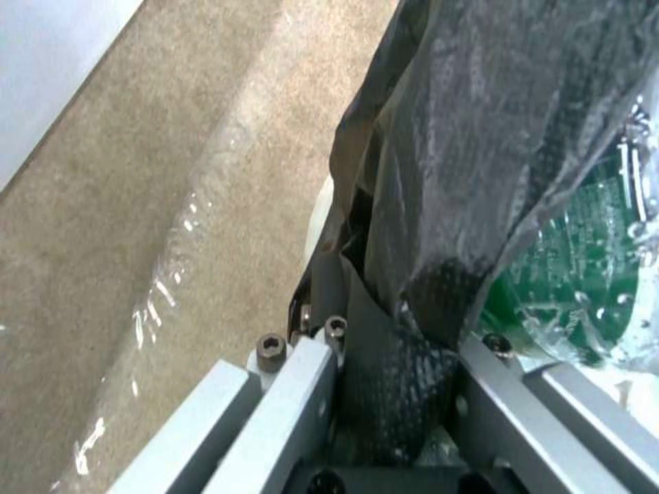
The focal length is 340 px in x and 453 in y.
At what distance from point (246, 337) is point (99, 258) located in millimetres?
165

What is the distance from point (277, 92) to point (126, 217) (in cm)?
25.0

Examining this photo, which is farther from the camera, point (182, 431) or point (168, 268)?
point (168, 268)

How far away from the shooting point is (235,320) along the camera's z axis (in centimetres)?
39.4

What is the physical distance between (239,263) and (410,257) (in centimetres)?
35.8

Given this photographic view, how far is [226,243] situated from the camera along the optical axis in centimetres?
41.0

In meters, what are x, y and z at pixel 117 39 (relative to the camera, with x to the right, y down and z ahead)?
(-0.244, -0.181, 0.386)

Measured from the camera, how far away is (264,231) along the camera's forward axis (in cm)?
43.7

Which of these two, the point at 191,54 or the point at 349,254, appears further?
the point at 191,54

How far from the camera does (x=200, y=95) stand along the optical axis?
1.453ft

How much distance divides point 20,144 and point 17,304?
11.0 centimetres

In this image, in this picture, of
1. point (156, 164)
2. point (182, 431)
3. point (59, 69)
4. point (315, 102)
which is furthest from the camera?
point (315, 102)

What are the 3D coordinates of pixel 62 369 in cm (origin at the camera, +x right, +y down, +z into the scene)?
(-24.9, 8.6, 31.1)

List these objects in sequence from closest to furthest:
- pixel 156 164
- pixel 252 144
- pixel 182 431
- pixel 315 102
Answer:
pixel 182 431
pixel 156 164
pixel 252 144
pixel 315 102

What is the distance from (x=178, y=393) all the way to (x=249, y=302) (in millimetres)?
105

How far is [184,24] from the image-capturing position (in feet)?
1.495

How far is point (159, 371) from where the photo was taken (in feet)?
1.138

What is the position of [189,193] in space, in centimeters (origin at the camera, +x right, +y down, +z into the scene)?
(-16.8, -4.8, 40.4)

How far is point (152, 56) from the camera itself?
0.424 m

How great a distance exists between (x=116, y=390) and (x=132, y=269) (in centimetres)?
9.3

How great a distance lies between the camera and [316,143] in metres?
0.515

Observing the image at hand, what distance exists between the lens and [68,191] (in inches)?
13.62

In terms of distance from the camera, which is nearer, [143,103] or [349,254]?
[349,254]
